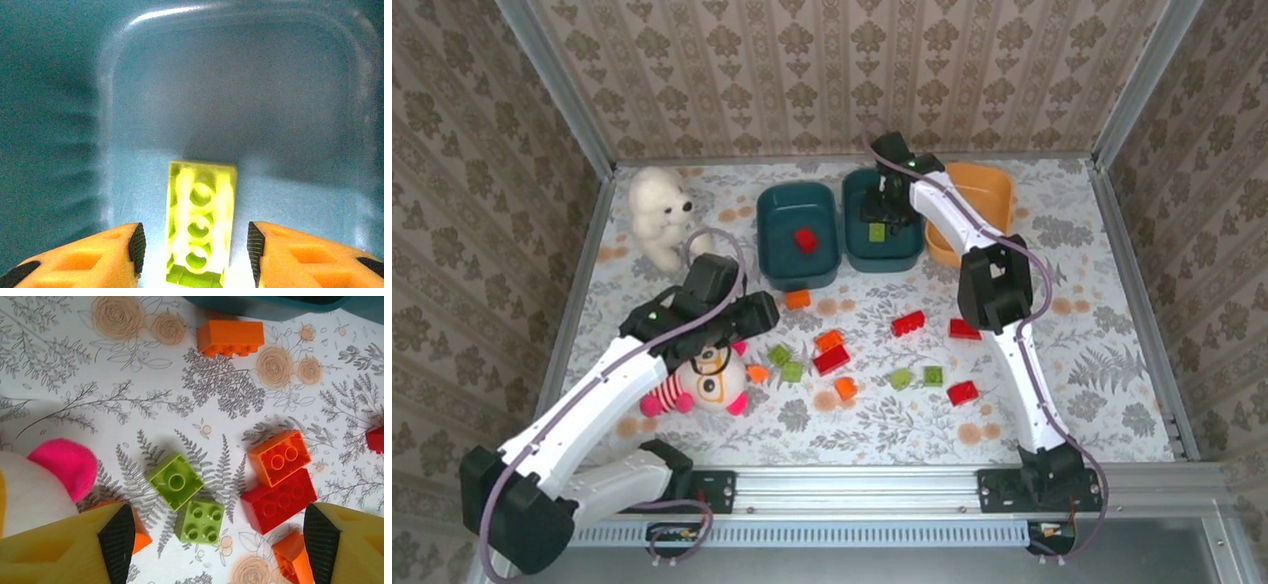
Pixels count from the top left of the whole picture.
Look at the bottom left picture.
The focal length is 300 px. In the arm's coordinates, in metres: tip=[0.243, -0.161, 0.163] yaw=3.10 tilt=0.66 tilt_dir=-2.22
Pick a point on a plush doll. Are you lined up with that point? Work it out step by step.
Plush doll: pixel (14, 492)
Spot straight below the gripper: (140, 466)
Offset right in the image ≈ -0.072 m
Offset up in the image ≈ -0.002 m
Image right, in the arm's axes = (cos(yaw), sin(yaw)) = (cos(3.10), sin(3.10)) = (-0.999, 0.042)
Image up, in the arm's axes = (-sin(yaw), cos(yaw)) = (-0.042, -0.999)
Move = offset right × image right + offset up × image up = -0.072 × (-0.999, 0.042) + (-0.002) × (-0.042, -0.999) = (0.072, -0.001) m
Target = tip + move = (0.243, -0.161) + (0.072, -0.001) = (0.315, -0.162) m
Length of the move = √(0.072² + (-0.001)²) = 0.072 m
Lined up (within 0.02 m)? 0.072 ≥ 0.02, so no
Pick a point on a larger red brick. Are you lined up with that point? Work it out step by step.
Larger red brick: pixel (279, 499)
Spot straight below the gripper: (140, 466)
Offset right in the image ≈ 0.114 m
Offset up in the image ≈ -0.033 m
Image right, in the arm's axes = (cos(yaw), sin(yaw)) = (cos(3.10), sin(3.10)) = (-0.999, 0.042)
Image up, in the arm's axes = (-sin(yaw), cos(yaw)) = (-0.042, -0.999)
Move = offset right × image right + offset up × image up = 0.114 × (-0.999, 0.042) + (-0.033) × (-0.042, -0.999) = (-0.113, 0.038) m
Target = tip + move = (0.243, -0.161) + (-0.113, 0.038) = (0.130, -0.123) m
Length of the move = √((-0.113)² + 0.038²) = 0.119 m
Lined up (within 0.02 m)? 0.119 ≥ 0.02, so no
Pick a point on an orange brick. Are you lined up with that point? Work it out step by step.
Orange brick: pixel (279, 457)
Spot straight below the gripper: (140, 466)
Offset right in the image ≈ 0.116 m
Offset up in the image ≈ 0.003 m
Image right, in the arm's axes = (cos(yaw), sin(yaw)) = (cos(3.10), sin(3.10)) = (-0.999, 0.042)
Image up, in the arm's axes = (-sin(yaw), cos(yaw)) = (-0.042, -0.999)
Move = offset right × image right + offset up × image up = 0.116 × (-0.999, 0.042) + 0.003 × (-0.042, -0.999) = (-0.116, 0.002) m
Target = tip + move = (0.243, -0.161) + (-0.116, 0.002) = (0.127, -0.159) m
Length of the move = √((-0.116)² + 0.002²) = 0.116 m
Lined up (within 0.02 m)? 0.116 ≥ 0.02, so no
